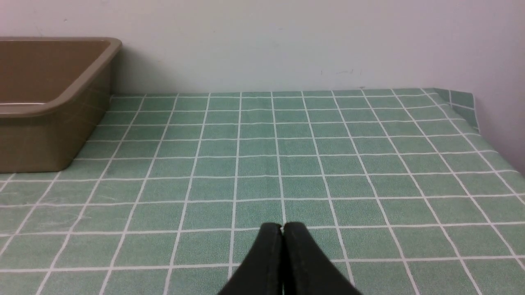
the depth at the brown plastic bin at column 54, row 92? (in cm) 53.7
